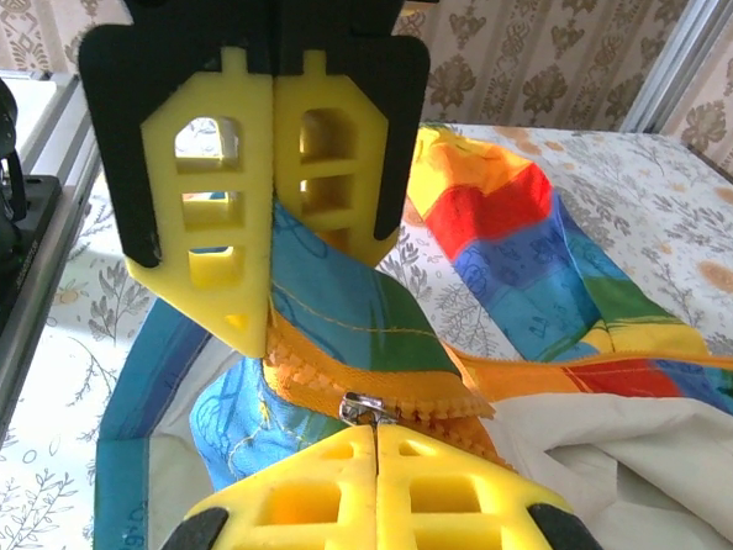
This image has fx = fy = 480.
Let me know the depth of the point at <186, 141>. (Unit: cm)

It's 47.3cm away.

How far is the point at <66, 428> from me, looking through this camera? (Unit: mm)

Looks like 255mm.

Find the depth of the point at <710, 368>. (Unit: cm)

30.8cm, roughly.

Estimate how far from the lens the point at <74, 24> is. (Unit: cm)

It's roughly 50.5cm from the lens.

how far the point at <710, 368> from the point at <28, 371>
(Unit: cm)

Close to 41.7cm.

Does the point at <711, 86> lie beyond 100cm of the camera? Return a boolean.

False

